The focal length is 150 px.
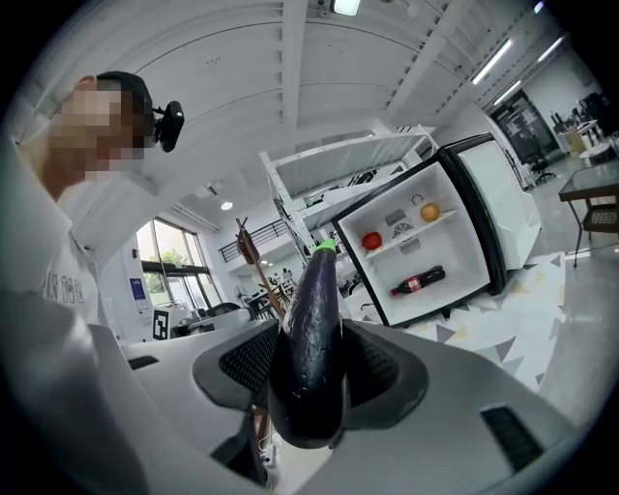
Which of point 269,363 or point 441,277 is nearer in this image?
point 269,363

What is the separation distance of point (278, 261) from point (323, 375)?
626.9 cm

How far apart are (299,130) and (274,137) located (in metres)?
0.332

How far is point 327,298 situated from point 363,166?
1.829 m

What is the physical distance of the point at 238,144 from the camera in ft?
4.640

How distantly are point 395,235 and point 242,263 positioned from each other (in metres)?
6.265

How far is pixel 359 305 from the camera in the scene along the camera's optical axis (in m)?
0.989

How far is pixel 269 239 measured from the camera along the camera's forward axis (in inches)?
243.31

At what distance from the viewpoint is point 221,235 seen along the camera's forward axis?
5.974 m

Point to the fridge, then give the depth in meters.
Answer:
(426, 253), 0.530 meters

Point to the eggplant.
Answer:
(311,340)

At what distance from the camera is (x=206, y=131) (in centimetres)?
111.6

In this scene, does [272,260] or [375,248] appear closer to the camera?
[375,248]

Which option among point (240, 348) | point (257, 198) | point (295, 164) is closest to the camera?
point (240, 348)

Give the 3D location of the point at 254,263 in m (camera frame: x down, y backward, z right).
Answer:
(0.117, -1.032, -0.405)

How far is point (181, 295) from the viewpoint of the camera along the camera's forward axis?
317.5cm

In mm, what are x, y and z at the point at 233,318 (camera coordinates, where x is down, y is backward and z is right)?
(103, -185, -110)

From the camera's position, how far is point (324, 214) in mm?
1065

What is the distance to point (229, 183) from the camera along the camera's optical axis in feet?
13.689
